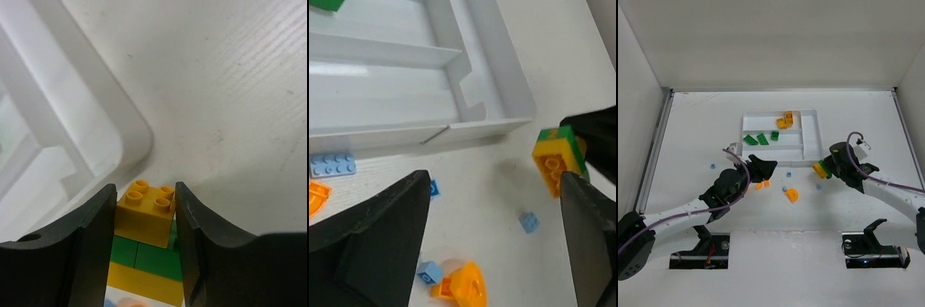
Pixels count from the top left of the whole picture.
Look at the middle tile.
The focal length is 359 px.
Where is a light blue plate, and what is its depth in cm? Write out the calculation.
Location: (332, 163)
Endpoints: (330, 153), (332, 176)
Size in the image = sqrt((332 - 330)**2 + (176 - 153)**2) = 23 px
Actual size ~ 1.7 cm
Distance from the camera = focal length * actual size / size in the image = 359 * 1.7 / 23 = 26.5 cm
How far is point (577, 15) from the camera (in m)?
0.704
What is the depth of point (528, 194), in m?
0.405
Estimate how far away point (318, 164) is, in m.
0.251
